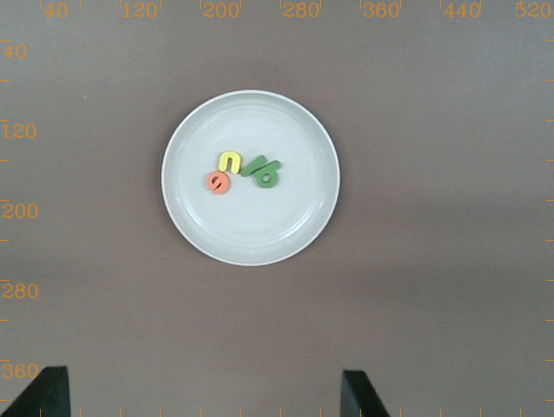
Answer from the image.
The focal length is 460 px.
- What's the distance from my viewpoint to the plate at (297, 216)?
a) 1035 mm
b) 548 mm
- b
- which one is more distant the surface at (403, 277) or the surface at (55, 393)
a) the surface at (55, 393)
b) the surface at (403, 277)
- b
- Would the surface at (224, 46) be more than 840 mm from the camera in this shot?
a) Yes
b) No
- b
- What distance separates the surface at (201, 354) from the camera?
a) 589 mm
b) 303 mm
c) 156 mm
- a
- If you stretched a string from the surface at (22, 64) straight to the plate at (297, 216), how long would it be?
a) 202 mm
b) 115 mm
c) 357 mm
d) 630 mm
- c
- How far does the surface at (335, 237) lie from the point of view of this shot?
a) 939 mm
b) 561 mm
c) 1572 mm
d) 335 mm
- b
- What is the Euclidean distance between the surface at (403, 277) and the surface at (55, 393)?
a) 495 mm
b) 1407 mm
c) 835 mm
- a
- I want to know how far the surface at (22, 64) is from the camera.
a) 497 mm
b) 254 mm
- a
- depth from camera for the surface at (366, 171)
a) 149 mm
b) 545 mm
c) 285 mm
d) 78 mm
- b
